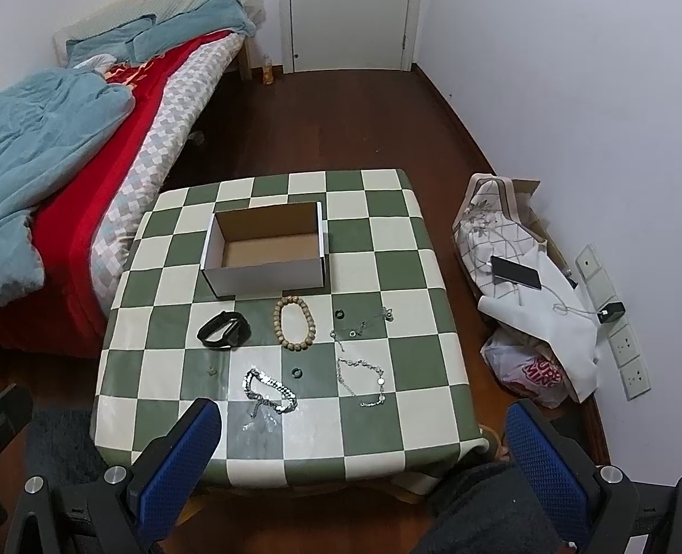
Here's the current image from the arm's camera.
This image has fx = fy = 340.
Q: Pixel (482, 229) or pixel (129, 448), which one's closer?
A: pixel (129, 448)
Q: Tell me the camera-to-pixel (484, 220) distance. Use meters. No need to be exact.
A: 0.93
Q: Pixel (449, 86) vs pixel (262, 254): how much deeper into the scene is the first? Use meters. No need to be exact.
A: 1.08
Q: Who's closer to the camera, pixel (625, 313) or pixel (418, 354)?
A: pixel (418, 354)
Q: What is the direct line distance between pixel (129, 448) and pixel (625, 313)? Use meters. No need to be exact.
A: 1.06
